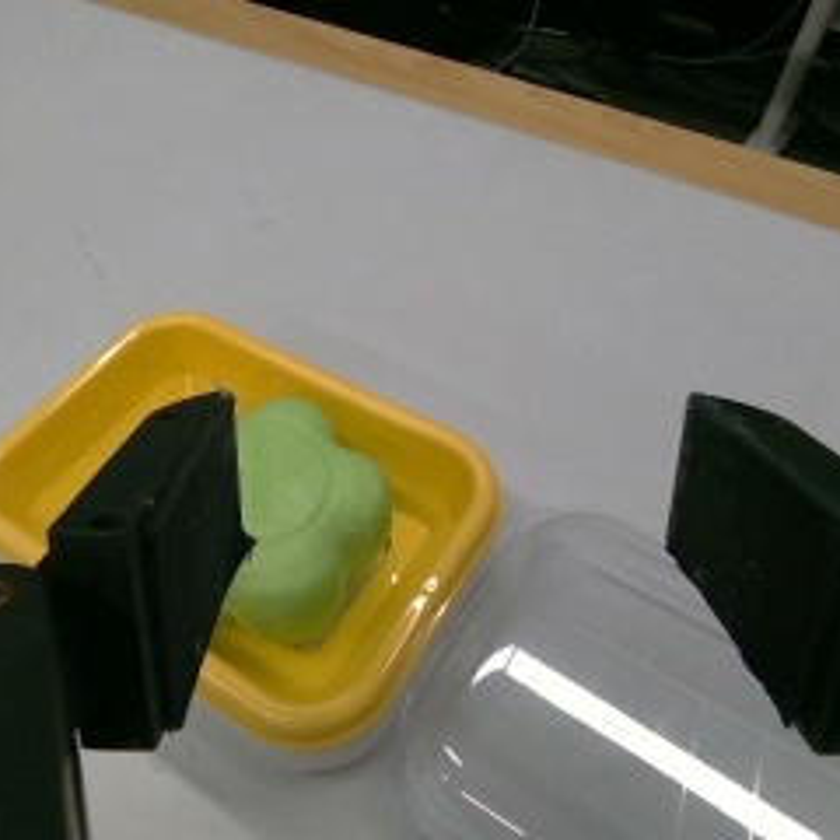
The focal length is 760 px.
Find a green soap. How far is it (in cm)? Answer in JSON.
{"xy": [316, 498], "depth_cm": 18.7}
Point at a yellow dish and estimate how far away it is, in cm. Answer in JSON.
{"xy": [446, 498], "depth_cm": 21.5}
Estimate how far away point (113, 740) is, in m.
0.073
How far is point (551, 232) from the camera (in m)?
0.320
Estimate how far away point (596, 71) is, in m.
1.586
